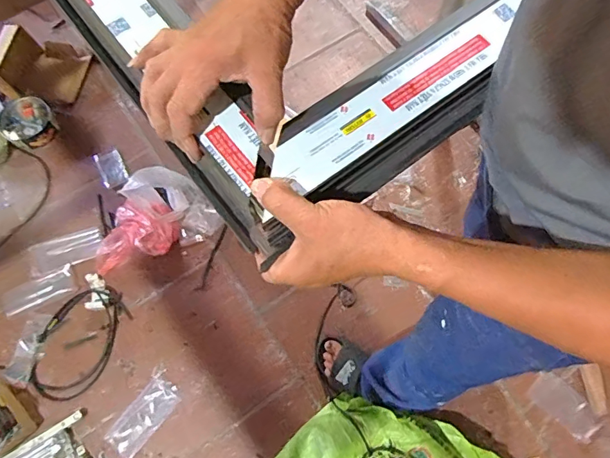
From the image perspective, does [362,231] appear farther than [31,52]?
No

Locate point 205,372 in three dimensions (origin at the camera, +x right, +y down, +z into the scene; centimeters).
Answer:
(-25.2, 36.6, 118.6)

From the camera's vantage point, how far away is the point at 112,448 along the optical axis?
1.130 metres

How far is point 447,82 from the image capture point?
405 mm

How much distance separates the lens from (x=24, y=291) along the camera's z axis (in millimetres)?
1251

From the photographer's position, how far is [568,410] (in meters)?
1.105

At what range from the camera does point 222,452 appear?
113.7 cm

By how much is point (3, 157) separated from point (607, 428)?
5.822 feet

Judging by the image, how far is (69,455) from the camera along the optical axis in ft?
3.700

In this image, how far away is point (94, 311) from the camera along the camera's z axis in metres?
1.232

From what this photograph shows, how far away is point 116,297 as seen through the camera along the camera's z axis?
4.103ft

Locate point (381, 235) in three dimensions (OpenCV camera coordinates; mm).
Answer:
(58, 4, 342)

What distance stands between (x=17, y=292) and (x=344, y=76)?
1130mm

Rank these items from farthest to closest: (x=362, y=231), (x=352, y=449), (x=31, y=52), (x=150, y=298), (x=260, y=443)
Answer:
(x=31, y=52)
(x=150, y=298)
(x=260, y=443)
(x=352, y=449)
(x=362, y=231)

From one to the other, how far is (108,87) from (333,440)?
3.999 ft

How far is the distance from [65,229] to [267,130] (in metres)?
1.129

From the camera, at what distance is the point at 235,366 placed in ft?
3.902

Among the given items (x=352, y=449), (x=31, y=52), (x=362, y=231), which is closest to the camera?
(x=362, y=231)

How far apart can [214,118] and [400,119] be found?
16.2 cm

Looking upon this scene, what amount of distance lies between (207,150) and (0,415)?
1.029 m

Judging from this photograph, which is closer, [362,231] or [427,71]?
[362,231]

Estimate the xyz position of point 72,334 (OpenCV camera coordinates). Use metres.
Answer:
(-0.602, 0.274, 1.233)

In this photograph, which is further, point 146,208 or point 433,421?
point 146,208
